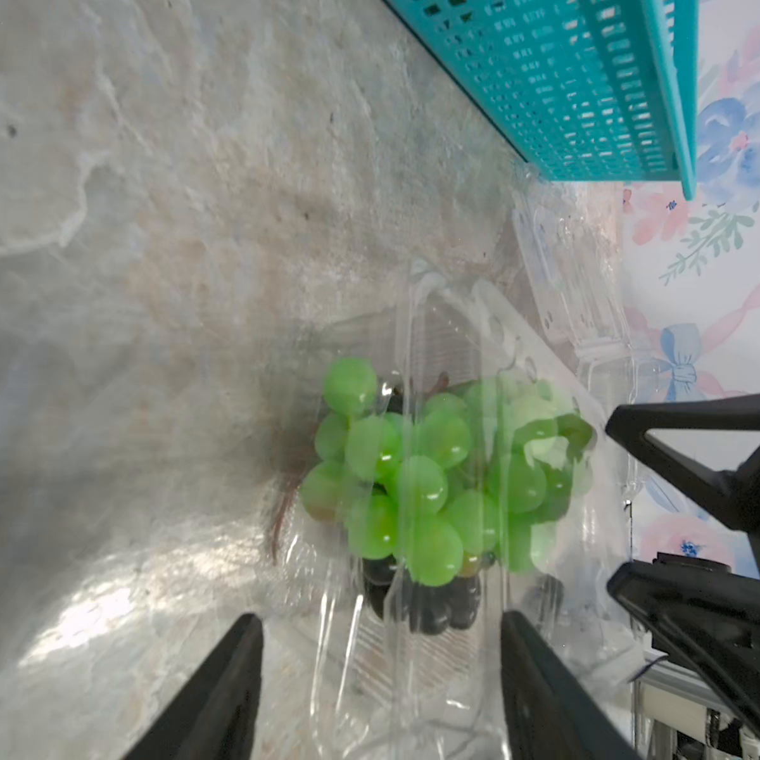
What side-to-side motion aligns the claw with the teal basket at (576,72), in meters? 0.098 meters to the right or so.
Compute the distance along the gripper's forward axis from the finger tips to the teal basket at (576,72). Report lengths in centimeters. About 19.7 centimeters.
